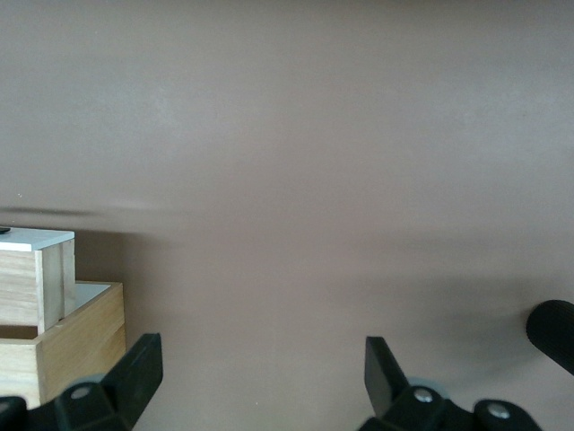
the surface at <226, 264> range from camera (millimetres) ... 585
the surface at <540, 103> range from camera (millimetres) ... 537
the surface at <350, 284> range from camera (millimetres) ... 588
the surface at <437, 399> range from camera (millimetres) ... 102
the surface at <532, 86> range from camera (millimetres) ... 533
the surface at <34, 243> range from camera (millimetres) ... 403
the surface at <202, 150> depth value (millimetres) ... 555
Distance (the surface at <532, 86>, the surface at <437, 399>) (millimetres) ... 602
